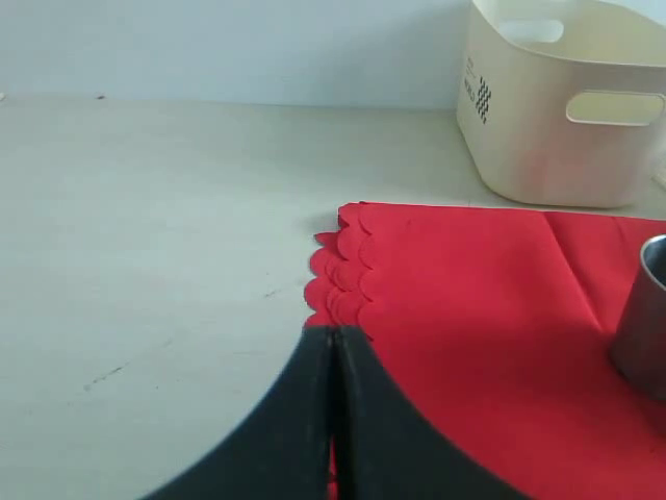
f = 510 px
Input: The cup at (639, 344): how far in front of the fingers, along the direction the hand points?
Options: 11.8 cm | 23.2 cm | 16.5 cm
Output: 16.5 cm
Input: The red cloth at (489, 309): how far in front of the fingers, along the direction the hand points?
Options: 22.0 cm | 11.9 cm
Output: 22.0 cm
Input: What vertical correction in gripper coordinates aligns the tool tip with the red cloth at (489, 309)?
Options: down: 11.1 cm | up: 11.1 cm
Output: down: 11.1 cm
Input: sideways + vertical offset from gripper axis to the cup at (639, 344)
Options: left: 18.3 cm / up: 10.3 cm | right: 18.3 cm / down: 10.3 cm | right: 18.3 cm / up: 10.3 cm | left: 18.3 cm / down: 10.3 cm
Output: right: 18.3 cm / down: 10.3 cm
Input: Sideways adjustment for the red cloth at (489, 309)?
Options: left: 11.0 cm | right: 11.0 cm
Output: right: 11.0 cm
